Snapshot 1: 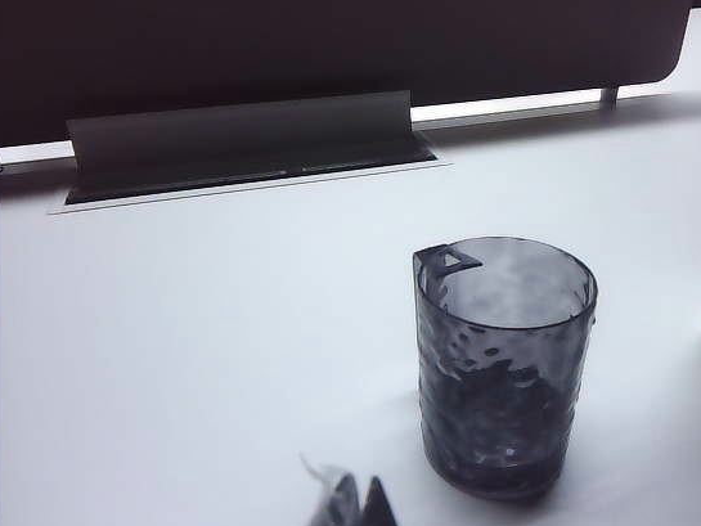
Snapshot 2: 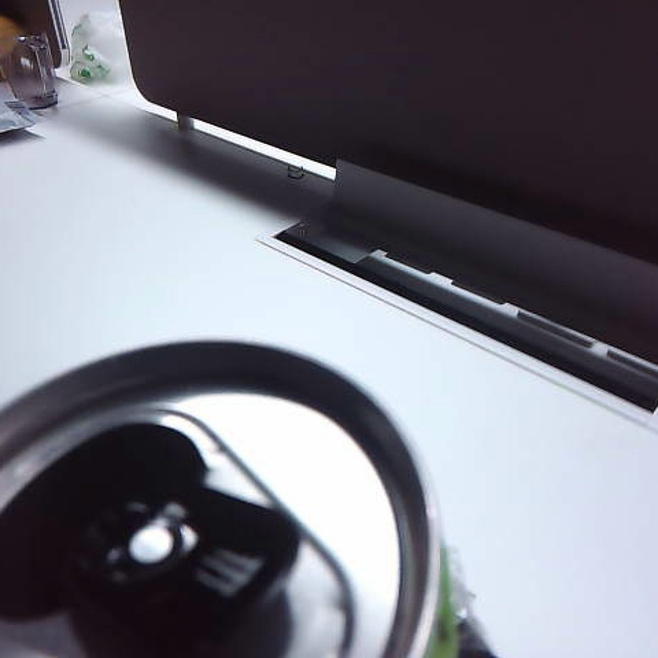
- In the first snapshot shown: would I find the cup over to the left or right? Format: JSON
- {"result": "right"}
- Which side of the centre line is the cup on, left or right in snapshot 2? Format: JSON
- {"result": "left"}
